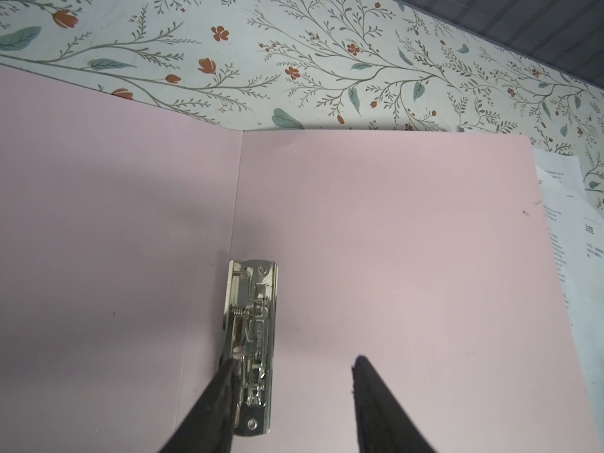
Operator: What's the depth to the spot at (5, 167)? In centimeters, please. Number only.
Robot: 15.4
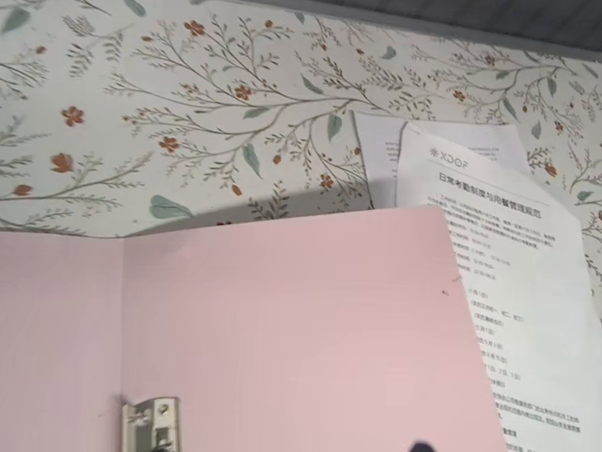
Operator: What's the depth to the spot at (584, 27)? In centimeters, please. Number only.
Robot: 73.8
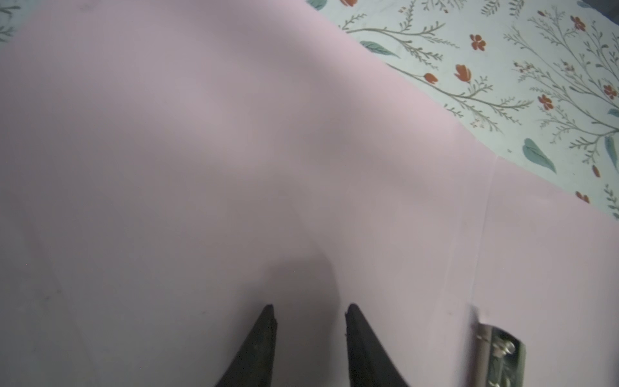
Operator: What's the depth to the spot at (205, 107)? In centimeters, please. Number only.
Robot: 12.1
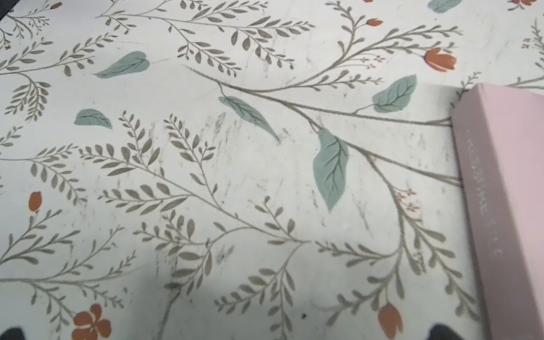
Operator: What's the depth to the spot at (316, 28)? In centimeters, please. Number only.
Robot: 23.5
